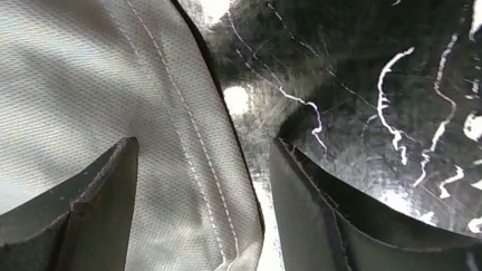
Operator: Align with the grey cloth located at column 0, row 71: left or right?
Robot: left
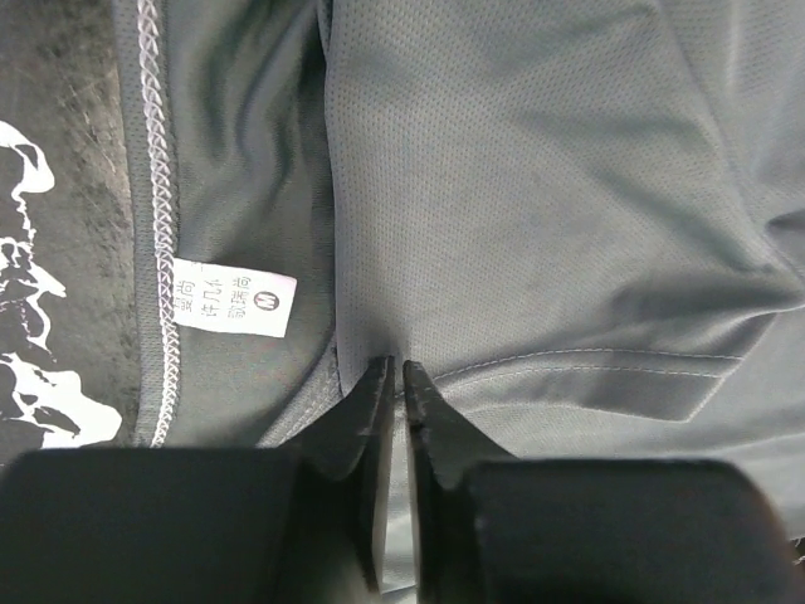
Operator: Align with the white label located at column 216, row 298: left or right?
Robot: left
